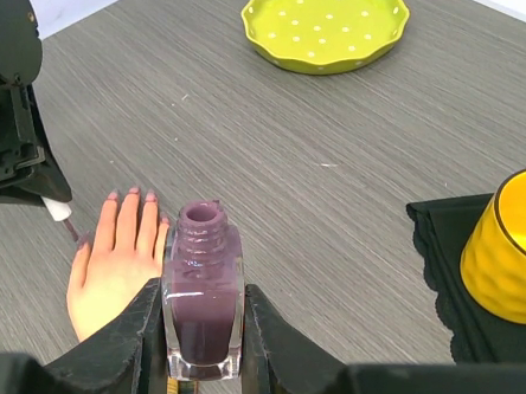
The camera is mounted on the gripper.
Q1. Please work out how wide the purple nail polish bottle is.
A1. 0.8 inches.

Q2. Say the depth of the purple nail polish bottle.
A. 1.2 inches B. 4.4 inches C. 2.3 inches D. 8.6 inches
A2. B. 4.4 inches

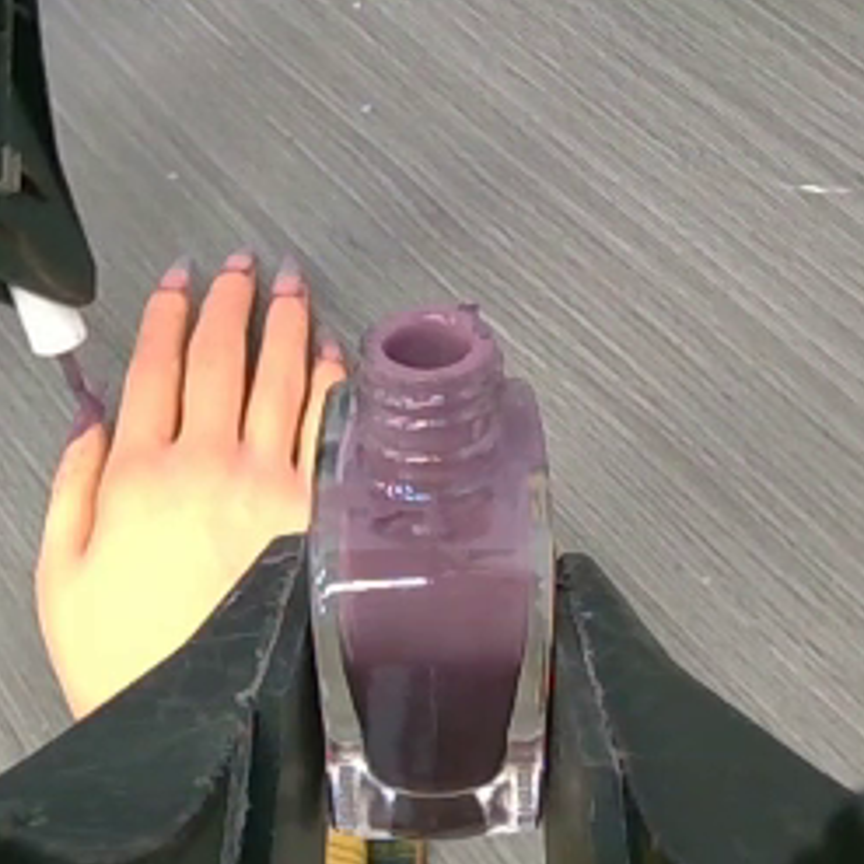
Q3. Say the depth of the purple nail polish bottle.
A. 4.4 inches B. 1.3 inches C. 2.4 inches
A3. A. 4.4 inches

